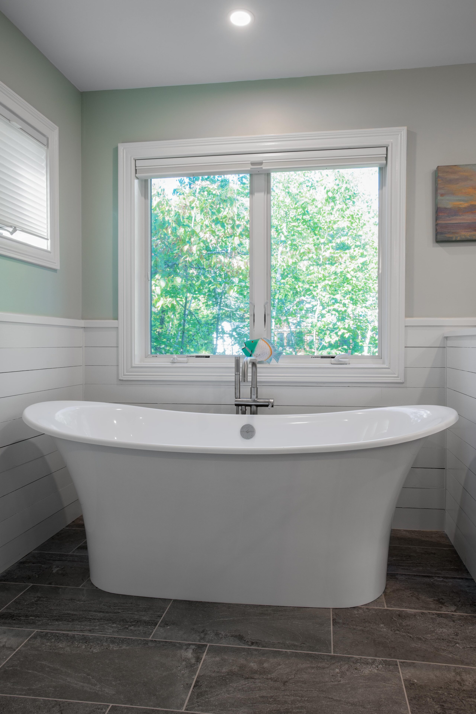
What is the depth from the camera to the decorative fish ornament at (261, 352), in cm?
255.5
